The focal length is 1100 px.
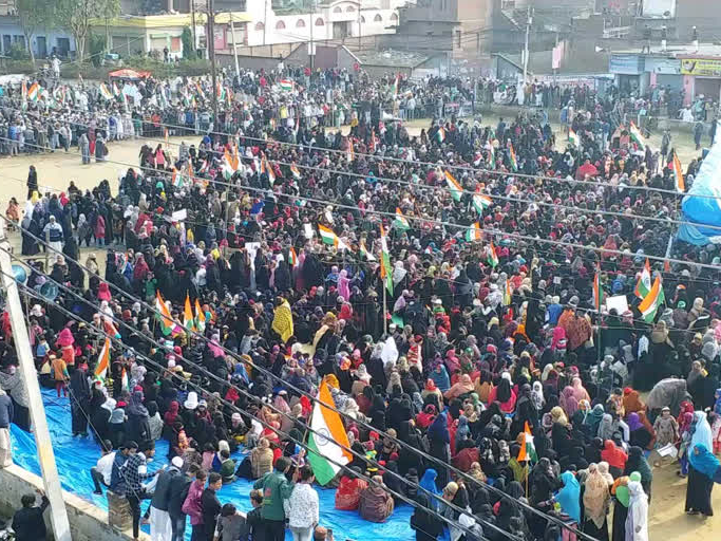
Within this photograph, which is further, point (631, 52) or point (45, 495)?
point (631, 52)

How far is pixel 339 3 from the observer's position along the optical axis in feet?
185

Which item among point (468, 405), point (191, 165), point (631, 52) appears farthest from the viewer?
point (631, 52)

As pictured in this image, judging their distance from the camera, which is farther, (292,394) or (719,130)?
(719,130)

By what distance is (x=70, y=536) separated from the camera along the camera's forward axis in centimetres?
1001

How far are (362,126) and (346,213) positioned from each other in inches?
358

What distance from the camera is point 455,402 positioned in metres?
11.6

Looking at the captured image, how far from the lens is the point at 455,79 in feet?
126

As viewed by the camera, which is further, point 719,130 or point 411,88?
point 411,88

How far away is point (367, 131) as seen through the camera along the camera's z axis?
27766mm

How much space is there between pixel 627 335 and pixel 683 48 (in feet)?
89.5

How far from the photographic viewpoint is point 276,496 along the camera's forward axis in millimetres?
9365

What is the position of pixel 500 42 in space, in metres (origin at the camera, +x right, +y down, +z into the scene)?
(6.34, -10.27, 49.58)

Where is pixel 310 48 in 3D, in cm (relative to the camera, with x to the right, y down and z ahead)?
(-200, -896, 4428)

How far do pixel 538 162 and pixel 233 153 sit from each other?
657 cm

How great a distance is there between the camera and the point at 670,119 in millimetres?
33023

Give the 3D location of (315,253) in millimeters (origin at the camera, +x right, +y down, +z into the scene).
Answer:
(-711, -273, 17201)

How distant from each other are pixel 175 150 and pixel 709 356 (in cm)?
2043

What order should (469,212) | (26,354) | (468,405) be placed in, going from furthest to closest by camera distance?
1. (469,212)
2. (468,405)
3. (26,354)

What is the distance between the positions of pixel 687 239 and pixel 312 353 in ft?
19.7

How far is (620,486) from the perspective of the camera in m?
9.90

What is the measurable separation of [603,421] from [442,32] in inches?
1499

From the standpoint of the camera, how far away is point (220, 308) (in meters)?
15.3
